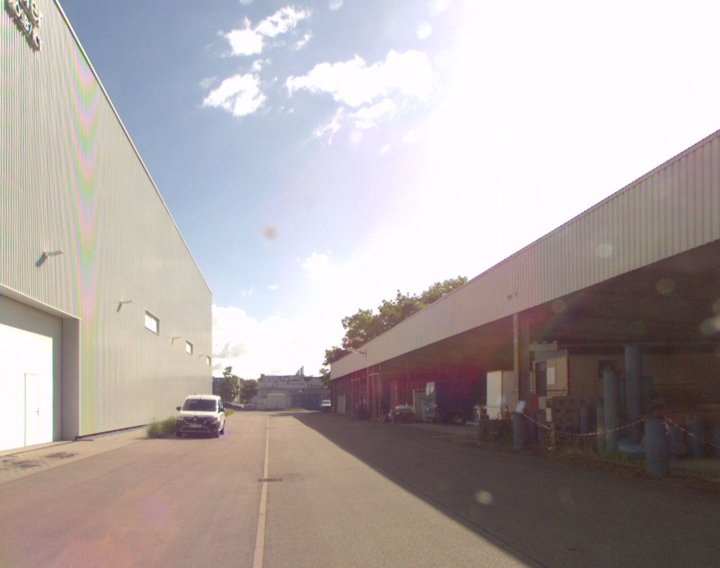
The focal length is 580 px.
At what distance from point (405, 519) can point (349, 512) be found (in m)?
0.88

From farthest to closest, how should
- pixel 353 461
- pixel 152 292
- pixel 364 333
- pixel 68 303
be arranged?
pixel 364 333 > pixel 152 292 > pixel 68 303 > pixel 353 461

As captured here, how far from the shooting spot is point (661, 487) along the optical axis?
9.53 metres

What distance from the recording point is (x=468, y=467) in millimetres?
12253

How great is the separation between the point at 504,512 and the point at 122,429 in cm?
2274

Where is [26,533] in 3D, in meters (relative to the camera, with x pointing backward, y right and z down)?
(-5.69, -3.75, 2.71)

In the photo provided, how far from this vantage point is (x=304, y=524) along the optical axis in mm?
6794

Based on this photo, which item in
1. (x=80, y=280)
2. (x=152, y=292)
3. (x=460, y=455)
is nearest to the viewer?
(x=460, y=455)

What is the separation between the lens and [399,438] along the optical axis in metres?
21.6

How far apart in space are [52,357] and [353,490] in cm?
1406

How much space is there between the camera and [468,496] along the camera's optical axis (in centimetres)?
878

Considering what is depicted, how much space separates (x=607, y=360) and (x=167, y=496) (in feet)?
50.7

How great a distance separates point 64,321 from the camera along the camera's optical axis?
19919mm

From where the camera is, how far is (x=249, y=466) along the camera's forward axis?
13.6 meters

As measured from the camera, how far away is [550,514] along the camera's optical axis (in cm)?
735

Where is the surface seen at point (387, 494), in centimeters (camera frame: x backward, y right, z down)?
(-912, 42, 330)

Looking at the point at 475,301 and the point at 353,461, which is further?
the point at 475,301

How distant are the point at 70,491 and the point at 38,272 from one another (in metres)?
10.0

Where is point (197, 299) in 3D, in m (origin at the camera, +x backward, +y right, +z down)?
(-55.28, -15.82, 1.31)

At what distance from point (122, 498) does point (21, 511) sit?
1.60 m

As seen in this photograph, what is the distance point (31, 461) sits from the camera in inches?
486

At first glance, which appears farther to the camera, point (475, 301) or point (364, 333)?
point (364, 333)

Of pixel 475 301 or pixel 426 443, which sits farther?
pixel 475 301
